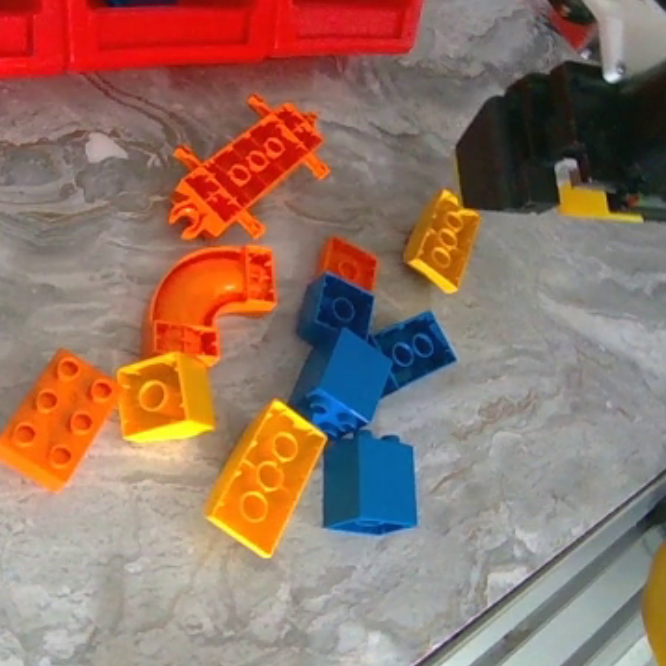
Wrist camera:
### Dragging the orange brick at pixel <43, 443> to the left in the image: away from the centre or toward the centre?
Away from the centre.

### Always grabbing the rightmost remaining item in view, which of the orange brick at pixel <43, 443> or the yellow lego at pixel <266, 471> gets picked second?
The orange brick.

